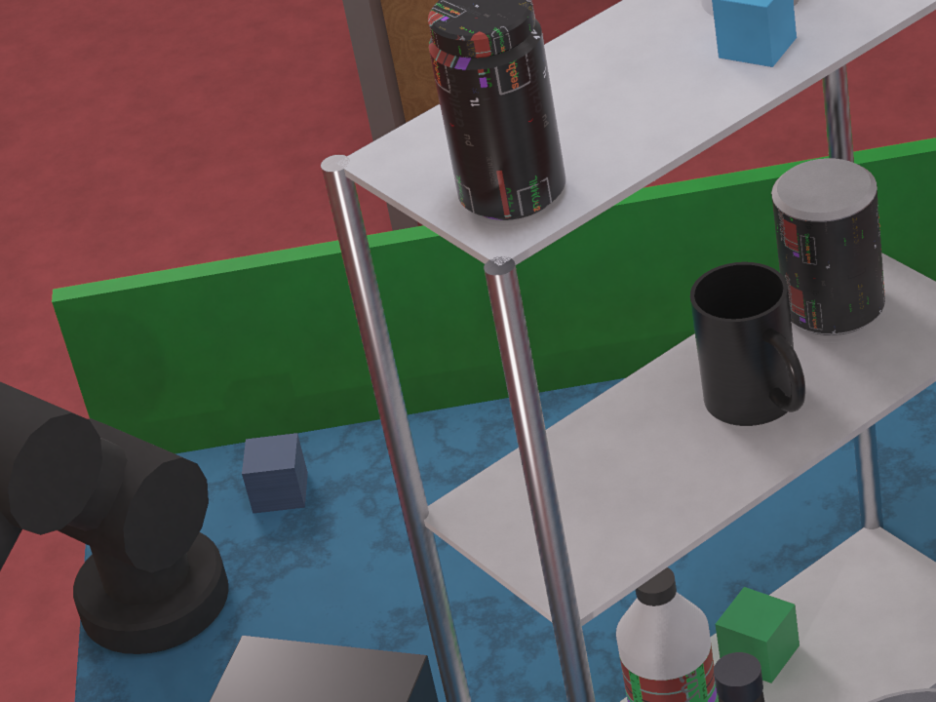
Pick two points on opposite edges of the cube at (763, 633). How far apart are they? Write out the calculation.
True size ~ 6.6 cm
Opposite edges: (724, 613), (795, 650)
Apparent size = sqrt((795 - 724)**2 + (650 - 613)**2) = 80 px
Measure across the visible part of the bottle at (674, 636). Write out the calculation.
True size ~ 6.7 cm
Opposite edges: (618, 645), (709, 632)
Apparent size = sqrt((709 - 618)**2 + (645 - 632)**2) = 92 px
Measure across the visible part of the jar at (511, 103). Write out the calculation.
True size ~ 6.5 cm
Opposite edges: (442, 115), (552, 97)
Apparent size = sqrt((552 - 442)**2 + (115 - 97)**2) = 111 px
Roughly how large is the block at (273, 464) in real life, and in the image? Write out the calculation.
True size ~ 6.4 cm
Opposite edges: (270, 437), (279, 509)
Apparent size = sqrt((279 - 270)**2 + (509 - 437)**2) = 73 px
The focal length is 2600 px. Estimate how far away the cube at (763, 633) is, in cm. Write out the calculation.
Depth = focal length * true size / apparent size = 2600 * 6.6 / 80 = 214.5 cm
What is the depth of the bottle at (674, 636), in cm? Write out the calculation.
Depth = focal length * true size / apparent size = 2600 * 6.7 / 92 = 189.3 cm
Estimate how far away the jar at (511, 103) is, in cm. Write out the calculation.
Depth = focal length * true size / apparent size = 2600 * 6.5 / 111 = 152.3 cm
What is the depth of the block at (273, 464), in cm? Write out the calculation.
Depth = focal length * true size / apparent size = 2600 * 6.4 / 73 = 227.9 cm
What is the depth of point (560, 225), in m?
1.527
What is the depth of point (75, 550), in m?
3.678
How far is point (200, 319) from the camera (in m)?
2.408
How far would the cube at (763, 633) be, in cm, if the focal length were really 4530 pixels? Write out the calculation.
Depth = focal length * true size / apparent size = 4530 * 6.6 / 80 = 373.7 cm
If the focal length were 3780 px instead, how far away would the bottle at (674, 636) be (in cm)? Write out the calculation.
Depth = focal length * true size / apparent size = 3780 * 6.7 / 92 = 275.3 cm
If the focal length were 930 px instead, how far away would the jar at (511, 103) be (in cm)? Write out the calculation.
Depth = focal length * true size / apparent size = 930 * 6.5 / 111 = 54.5 cm
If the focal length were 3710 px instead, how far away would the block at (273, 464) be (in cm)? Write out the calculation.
Depth = focal length * true size / apparent size = 3710 * 6.4 / 73 = 325.3 cm
